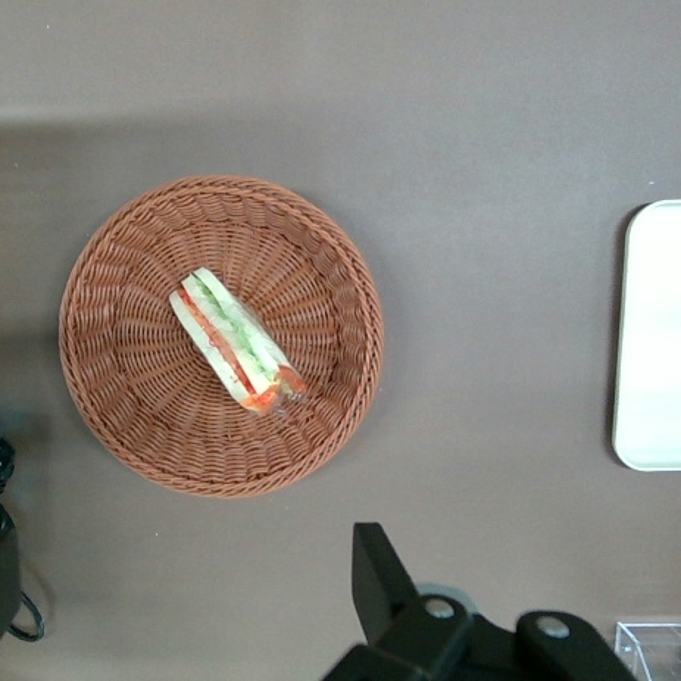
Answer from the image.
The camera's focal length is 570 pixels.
Which side of the image centre is crowded by the cream tray seen at x=677, y=343, left or right?
(1) left
(2) right
Answer:
2
Could the gripper sweep through the whole right half of the photo and hit the part of the cream tray seen at x=677, y=343?
(1) no
(2) yes
Answer:
2
If the round brown wicker basket seen at x=121, y=403 were laid flat and centered on top of the sandwich seen at x=233, y=343, would it overhang the edges?
(1) yes
(2) no
Answer:
1
If a short strip of tape had to go all the way around its width, which is it less likely to reach around, the round brown wicker basket seen at x=121, y=403 or the sandwich seen at x=233, y=343?
(1) the round brown wicker basket
(2) the sandwich
Answer:
1
